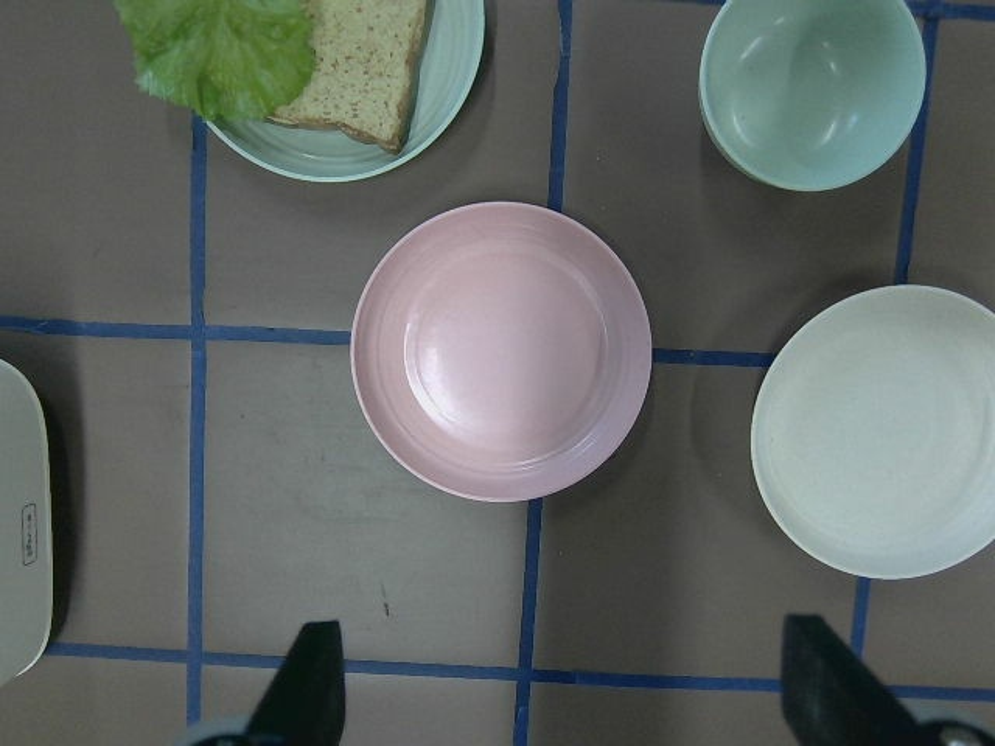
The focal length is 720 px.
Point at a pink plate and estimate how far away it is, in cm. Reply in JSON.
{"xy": [502, 350], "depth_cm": 49.9}
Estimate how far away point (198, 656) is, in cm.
52.3
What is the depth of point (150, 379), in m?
0.502
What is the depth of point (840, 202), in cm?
49.1
